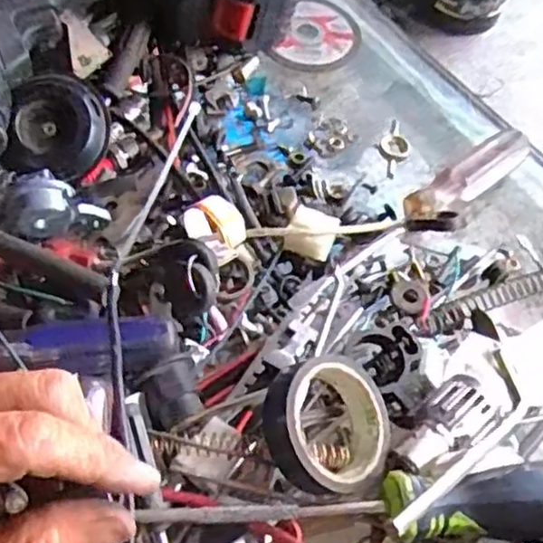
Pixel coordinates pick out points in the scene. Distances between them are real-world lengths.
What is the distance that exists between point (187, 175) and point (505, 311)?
0.648 feet

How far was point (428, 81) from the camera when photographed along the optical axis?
0.499m

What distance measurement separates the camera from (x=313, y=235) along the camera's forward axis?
0.374m

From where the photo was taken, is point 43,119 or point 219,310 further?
point 43,119

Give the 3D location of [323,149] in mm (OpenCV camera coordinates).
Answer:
(32, -76, 443)

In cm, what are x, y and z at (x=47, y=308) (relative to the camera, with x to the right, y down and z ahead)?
(-11.0, 1.8, 33.6)

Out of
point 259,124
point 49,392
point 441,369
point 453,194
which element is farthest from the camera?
point 259,124

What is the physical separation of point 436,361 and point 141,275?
0.531 ft

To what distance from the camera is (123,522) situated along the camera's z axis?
210mm

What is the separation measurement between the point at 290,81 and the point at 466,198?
14.8 centimetres

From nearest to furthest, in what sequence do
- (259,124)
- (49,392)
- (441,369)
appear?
(49,392)
(441,369)
(259,124)

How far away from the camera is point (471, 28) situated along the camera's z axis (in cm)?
205.6

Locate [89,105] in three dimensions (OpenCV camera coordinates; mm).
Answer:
(-108, -98, 411)

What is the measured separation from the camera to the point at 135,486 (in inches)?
8.44

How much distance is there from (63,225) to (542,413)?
0.267 metres

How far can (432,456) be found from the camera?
30.6 cm

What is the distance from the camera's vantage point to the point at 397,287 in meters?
0.375

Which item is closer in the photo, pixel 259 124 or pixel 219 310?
pixel 219 310

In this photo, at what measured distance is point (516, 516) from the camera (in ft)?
0.923

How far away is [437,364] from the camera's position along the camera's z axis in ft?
1.124

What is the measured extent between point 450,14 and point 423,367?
1890mm

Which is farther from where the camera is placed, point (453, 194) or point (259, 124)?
point (259, 124)

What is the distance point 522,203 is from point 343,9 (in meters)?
0.201
